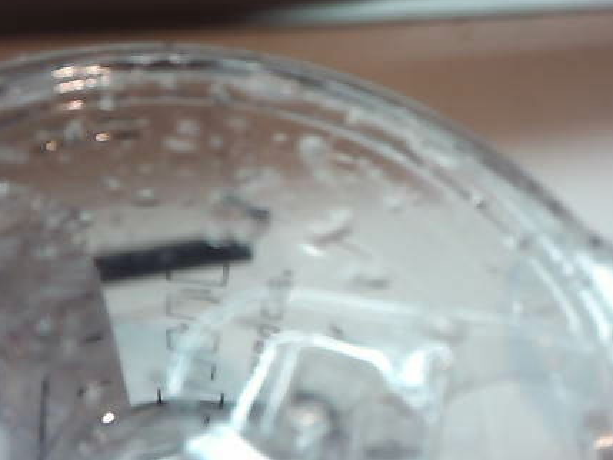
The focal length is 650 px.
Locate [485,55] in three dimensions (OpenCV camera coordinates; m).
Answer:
(0.093, -0.092, 0.341)

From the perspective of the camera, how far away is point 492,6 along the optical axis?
1.219ft

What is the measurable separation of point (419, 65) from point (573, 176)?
0.300ft

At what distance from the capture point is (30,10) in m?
0.280

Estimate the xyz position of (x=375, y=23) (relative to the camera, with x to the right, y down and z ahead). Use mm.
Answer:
(36, -110, 343)

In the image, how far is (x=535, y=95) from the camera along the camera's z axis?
0.327 metres

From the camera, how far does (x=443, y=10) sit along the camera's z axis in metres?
0.362

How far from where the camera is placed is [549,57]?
0.349 meters

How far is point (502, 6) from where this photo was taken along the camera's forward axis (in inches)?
14.69

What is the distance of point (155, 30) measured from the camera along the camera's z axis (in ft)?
1.013

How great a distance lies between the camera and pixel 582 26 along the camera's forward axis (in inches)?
14.69

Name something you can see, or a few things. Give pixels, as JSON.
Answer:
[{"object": "domed lid", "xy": [240, 295]}]
